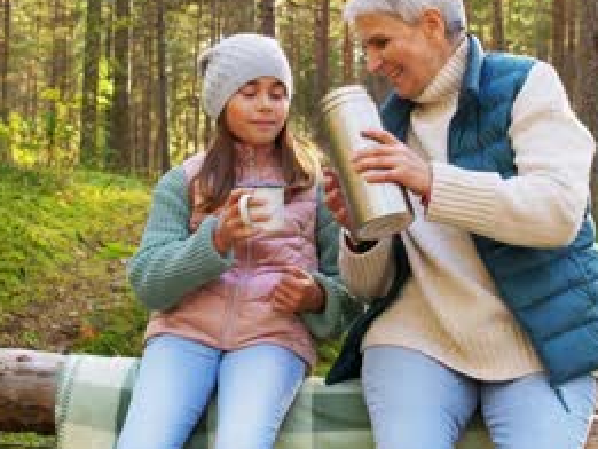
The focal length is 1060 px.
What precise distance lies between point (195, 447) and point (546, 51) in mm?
28039

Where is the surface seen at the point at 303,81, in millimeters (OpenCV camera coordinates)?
(142, -4176, 30822)

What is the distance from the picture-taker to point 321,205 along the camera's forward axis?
3.69 m

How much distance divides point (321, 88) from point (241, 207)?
2013cm

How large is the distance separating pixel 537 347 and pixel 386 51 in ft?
3.13

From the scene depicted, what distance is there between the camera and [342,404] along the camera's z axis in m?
3.35

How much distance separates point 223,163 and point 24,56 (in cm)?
4201

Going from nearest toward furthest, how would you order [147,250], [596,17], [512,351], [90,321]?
[512,351] → [147,250] → [90,321] → [596,17]

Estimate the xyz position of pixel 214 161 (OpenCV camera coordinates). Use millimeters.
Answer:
(-287, -216, 3642)

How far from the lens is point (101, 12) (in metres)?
17.7

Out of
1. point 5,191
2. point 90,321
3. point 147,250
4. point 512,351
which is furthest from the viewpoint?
point 5,191

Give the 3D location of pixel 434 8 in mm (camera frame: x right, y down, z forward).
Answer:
(395, -633, 3059)

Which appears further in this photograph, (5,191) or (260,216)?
(5,191)

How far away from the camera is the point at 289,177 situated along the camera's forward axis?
369 centimetres

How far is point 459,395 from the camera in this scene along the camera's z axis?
9.98ft

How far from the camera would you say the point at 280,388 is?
3.33 meters

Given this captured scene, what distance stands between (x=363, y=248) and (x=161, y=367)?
0.78 metres

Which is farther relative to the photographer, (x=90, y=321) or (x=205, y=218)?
(x=90, y=321)

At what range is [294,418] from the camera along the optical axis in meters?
3.36

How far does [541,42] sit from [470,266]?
27.2m

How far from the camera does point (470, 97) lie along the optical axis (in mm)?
3138

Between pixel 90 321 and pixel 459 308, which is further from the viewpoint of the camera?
pixel 90 321

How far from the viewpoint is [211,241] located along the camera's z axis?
333cm
